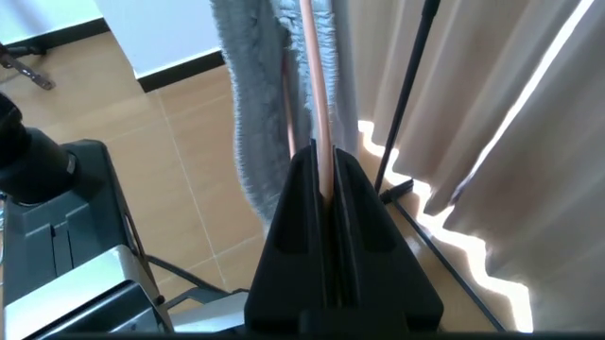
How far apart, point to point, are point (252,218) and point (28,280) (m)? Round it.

~0.85 meters

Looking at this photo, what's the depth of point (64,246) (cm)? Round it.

~37 centimeters

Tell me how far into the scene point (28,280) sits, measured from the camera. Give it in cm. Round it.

~35 centimeters

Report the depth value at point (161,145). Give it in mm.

~1444 millimeters

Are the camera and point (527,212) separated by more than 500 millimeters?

Yep

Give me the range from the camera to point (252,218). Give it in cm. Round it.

~119 centimeters

